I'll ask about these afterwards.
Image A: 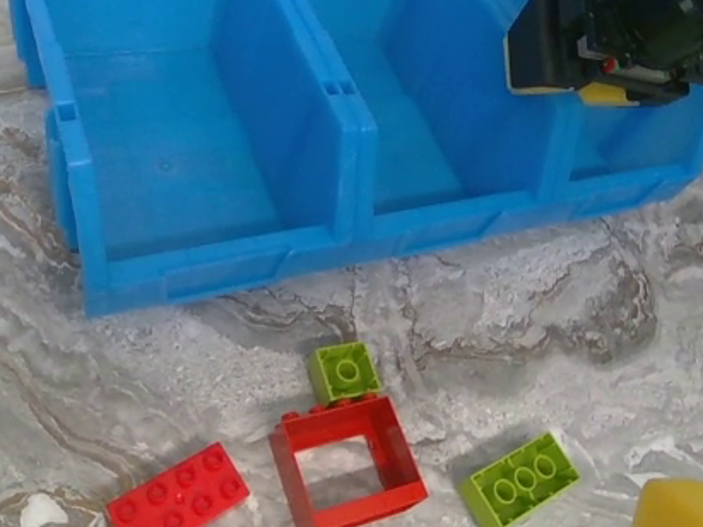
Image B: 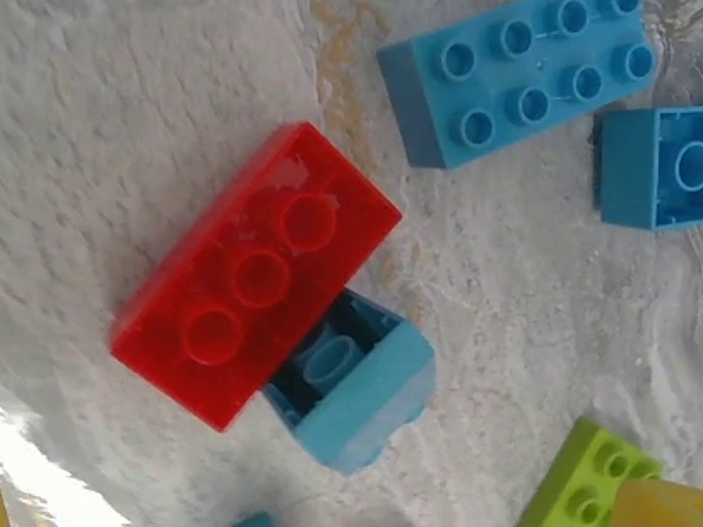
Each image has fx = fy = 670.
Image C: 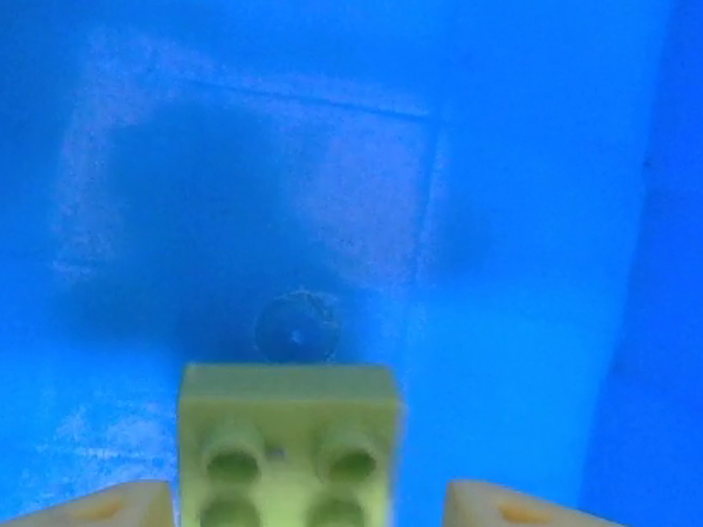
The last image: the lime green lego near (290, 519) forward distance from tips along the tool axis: 0.9cm
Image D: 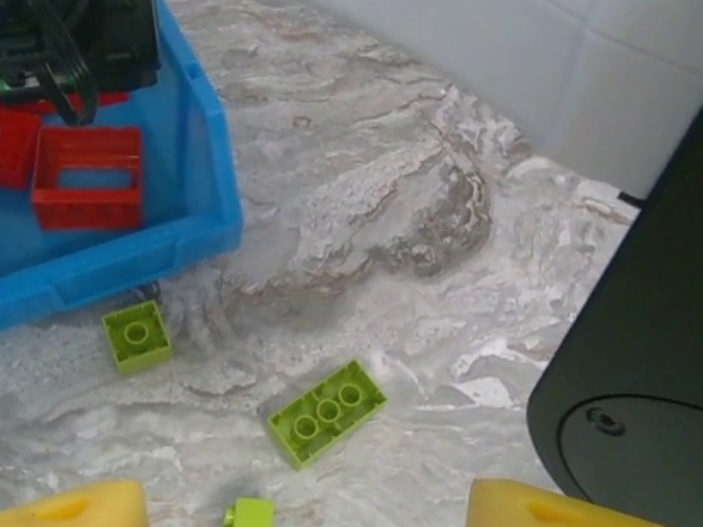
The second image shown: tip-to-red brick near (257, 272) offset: 1.1cm to the left, 0.7cm up, 6.2cm forward
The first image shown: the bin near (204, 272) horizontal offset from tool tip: 5.3cm to the left
